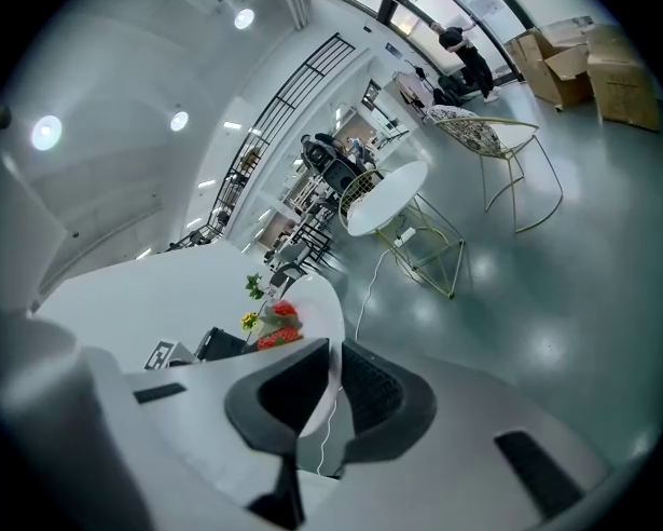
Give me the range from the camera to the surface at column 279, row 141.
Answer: 403.3 cm
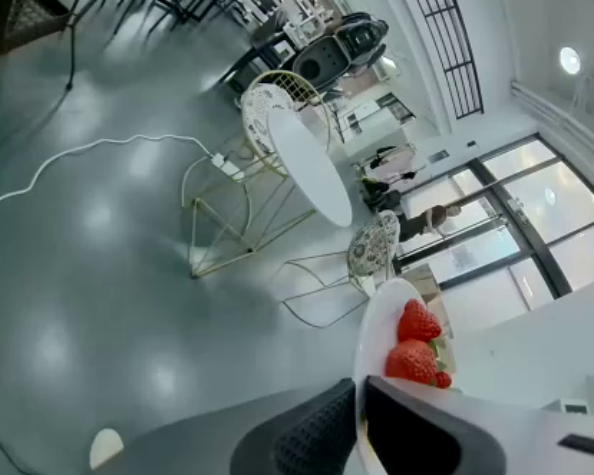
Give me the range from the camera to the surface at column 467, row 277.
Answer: 304.1 cm
